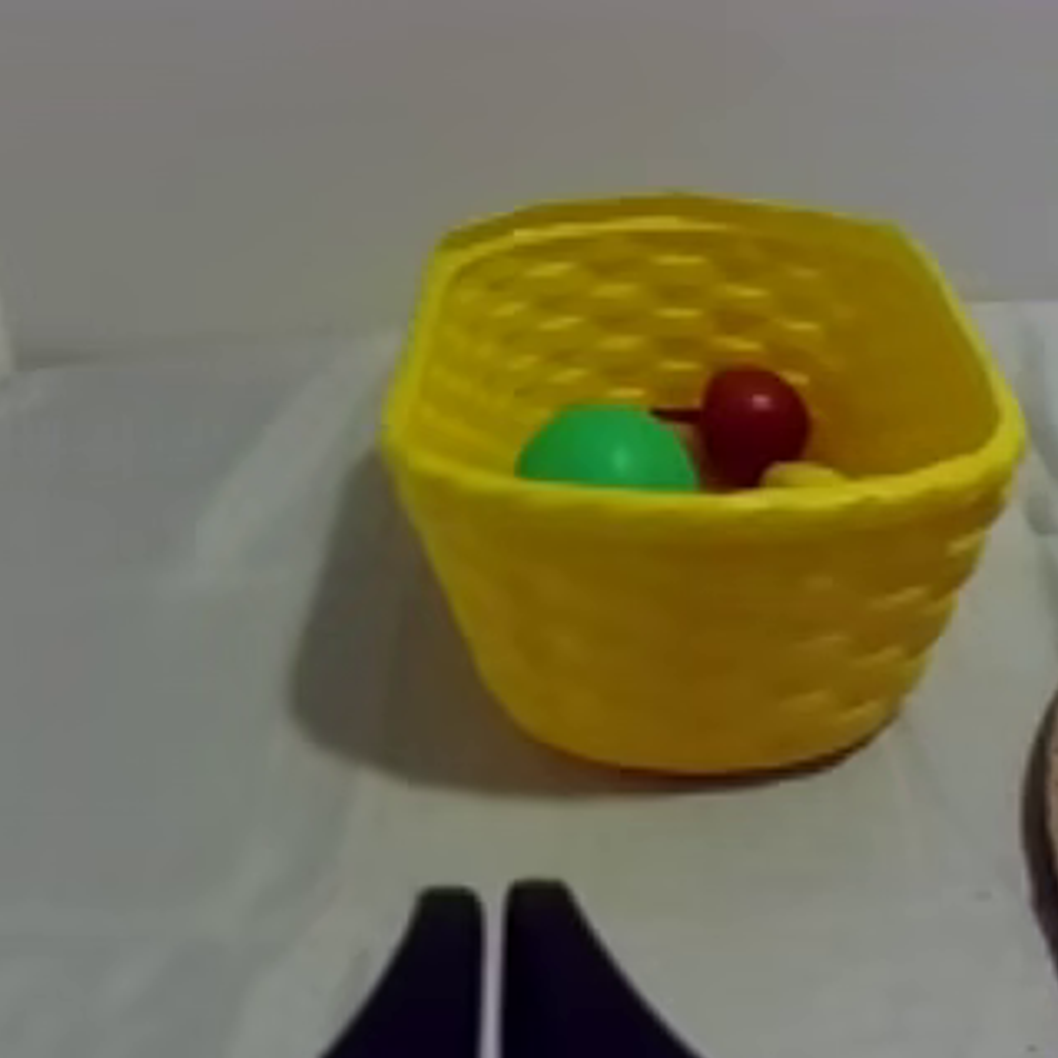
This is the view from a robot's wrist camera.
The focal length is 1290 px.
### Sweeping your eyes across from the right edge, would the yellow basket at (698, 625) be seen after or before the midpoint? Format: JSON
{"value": "before"}

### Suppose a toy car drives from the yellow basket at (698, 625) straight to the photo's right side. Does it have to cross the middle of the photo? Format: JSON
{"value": "no"}

